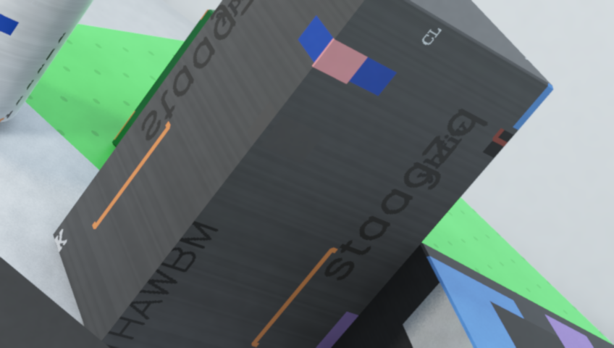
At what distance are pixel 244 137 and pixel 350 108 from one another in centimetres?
3.4

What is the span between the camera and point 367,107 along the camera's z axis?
0.37 m

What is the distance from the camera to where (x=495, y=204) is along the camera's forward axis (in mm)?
3780

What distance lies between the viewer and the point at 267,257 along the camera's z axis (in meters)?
0.39

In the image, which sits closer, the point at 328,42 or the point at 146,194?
the point at 328,42

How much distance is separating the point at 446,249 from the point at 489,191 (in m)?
3.10

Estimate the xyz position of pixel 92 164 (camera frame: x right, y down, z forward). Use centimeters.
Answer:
(-9.2, -0.4, 49.9)

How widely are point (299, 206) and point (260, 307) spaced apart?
0.147 feet

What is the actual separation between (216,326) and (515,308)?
0.368ft

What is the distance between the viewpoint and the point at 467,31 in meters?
0.37

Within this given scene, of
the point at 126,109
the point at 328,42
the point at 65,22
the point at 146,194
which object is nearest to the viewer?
the point at 328,42

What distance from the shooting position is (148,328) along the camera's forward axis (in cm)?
39.2

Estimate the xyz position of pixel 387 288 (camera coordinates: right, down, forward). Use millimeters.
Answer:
(29, 42, 429)

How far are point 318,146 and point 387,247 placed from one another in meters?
0.06

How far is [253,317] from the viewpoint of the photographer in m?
0.41

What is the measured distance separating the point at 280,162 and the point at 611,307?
11.958 feet

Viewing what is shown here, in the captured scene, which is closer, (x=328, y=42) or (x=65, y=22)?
(x=328, y=42)

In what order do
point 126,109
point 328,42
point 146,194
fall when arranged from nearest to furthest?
point 328,42 → point 146,194 → point 126,109

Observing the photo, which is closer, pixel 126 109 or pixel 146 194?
pixel 146 194

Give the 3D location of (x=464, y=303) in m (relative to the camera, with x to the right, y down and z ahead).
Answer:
(0.054, 0.044, 0.402)

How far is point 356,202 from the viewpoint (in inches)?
15.46

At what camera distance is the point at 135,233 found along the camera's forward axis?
392mm

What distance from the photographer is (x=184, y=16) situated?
145.98 inches
